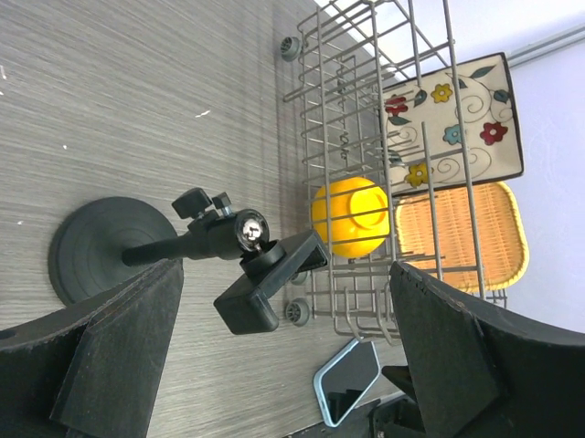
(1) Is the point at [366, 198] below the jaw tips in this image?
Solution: No.
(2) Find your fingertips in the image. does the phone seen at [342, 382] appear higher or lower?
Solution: In the image, the phone seen at [342, 382] appears lower than the fingertips.
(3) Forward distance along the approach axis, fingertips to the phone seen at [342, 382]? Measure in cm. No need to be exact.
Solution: 6 centimeters or so.
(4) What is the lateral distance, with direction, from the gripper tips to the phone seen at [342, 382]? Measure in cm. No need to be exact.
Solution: 7 centimeters to the right, more or less.
